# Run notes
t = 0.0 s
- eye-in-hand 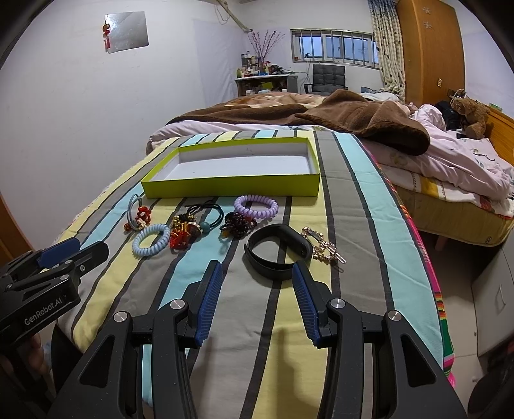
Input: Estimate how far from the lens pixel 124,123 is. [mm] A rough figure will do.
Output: 1094
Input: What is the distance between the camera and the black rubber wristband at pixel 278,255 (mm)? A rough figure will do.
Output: 192
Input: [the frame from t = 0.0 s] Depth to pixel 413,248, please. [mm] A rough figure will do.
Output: 163
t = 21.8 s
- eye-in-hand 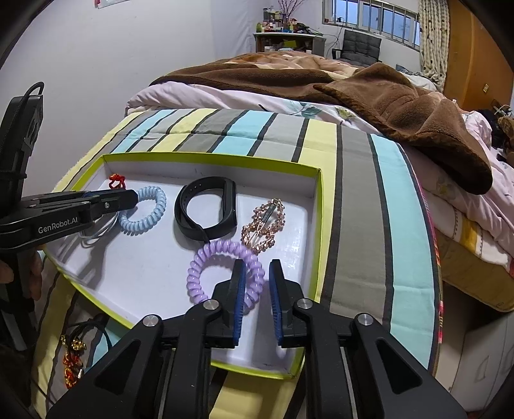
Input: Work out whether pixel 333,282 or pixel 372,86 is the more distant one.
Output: pixel 372,86
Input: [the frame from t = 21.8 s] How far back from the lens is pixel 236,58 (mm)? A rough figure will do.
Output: 729
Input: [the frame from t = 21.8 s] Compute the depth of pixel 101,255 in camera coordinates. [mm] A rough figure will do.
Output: 146
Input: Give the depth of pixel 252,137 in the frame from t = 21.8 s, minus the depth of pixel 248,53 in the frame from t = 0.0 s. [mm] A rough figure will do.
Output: -1898
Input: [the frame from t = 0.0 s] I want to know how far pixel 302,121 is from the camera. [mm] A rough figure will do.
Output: 680
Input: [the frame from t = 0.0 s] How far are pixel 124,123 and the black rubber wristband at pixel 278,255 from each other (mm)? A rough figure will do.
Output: 1508
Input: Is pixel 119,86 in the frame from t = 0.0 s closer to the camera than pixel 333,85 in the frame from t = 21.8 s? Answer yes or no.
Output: no
